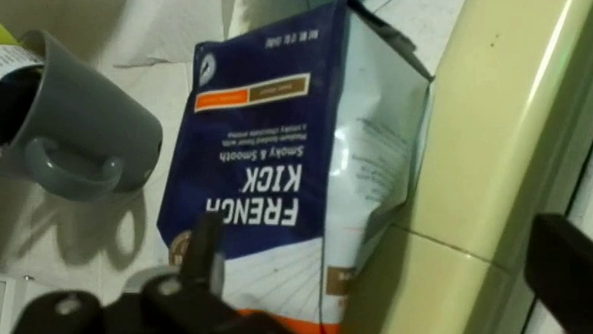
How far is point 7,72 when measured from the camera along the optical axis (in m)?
0.31

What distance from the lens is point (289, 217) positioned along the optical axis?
0.665ft

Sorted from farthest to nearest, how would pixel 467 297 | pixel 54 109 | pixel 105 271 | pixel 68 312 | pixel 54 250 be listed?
pixel 54 250, pixel 105 271, pixel 54 109, pixel 467 297, pixel 68 312

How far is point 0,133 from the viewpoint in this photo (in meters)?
0.32

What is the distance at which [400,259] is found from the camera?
0.24 metres

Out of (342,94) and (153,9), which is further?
(153,9)

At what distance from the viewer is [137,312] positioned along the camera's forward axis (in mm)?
111

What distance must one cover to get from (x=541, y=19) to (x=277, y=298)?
0.513 feet

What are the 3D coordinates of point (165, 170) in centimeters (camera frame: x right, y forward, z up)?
(-9.2, 39.2, -0.2)

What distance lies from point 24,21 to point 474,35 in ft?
1.78

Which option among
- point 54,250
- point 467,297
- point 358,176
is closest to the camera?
point 358,176

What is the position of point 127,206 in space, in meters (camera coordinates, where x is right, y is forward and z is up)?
(-0.124, 0.408, -0.029)

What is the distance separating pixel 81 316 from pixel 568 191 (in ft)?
0.89

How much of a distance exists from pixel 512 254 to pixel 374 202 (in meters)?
0.08

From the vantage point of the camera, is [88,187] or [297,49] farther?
[88,187]

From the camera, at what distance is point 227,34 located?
0.40 m

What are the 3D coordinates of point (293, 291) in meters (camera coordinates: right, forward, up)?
(-0.001, 0.196, -0.043)

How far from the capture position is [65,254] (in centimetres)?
44.7

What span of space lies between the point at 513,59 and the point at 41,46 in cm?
28.1

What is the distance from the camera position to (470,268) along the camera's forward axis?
22.6 centimetres

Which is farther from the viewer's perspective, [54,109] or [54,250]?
[54,250]

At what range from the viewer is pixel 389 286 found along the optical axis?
9.59 inches

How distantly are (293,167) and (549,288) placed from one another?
93 millimetres
